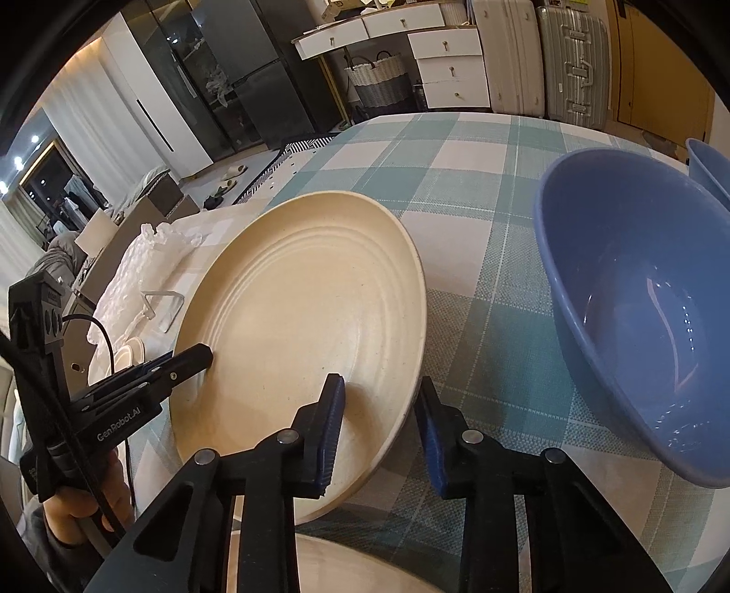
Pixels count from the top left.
Distance from camera: which is greater, the surface at (548, 236) or the surface at (211, 393)? Answer in JSON. Answer: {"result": "surface at (211, 393)"}
How far away from the viewer does the surface at (212, 284) sit, in centimetres? Answer in JSON. Answer: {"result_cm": 19.5}
At what distance from the camera does the surface at (343, 403) appear, in centimetres? Answer in JSON. Answer: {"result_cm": 11.4}
The surface at (319, 327) and the surface at (565, 231): which of them is farther from the lens? Answer in JSON. Answer: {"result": "surface at (319, 327)"}
Check whether the distance from the camera to the surface at (375, 258) is below 11cm. Answer in JSON. Answer: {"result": false}
